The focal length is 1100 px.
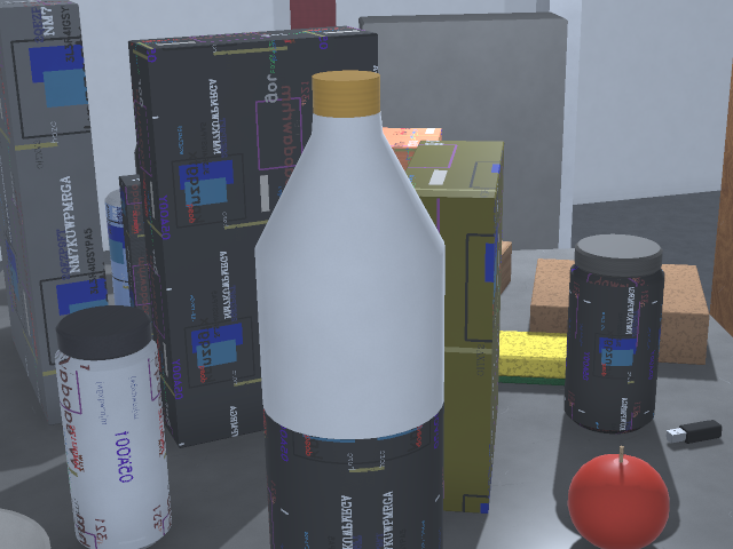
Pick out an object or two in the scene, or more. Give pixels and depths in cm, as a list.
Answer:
- bottle (352, 339): 47.8 cm
- jar (113, 427): 65.1 cm
- plug (695, 432): 80.8 cm

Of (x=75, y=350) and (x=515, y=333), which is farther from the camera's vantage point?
(x=515, y=333)

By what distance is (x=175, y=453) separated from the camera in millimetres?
810

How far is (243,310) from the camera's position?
2.641 feet

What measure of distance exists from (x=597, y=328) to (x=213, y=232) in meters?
0.285

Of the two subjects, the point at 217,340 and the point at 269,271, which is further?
the point at 217,340

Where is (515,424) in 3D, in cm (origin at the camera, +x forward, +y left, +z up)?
(84.4, -11.5, -11.5)

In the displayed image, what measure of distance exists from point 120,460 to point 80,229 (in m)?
0.227

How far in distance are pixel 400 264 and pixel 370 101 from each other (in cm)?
7.2

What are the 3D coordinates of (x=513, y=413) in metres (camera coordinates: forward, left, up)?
(0.863, -0.115, -0.109)

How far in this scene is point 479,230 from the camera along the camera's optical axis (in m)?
0.661

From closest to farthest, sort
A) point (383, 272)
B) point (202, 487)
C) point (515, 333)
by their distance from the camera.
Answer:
point (383, 272)
point (202, 487)
point (515, 333)

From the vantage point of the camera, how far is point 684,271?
1033mm

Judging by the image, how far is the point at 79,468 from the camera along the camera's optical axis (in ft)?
2.180

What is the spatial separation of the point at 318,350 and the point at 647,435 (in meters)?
0.422

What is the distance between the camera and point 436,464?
526 mm

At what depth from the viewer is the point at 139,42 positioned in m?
0.755

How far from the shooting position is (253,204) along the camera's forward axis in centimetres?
78.4
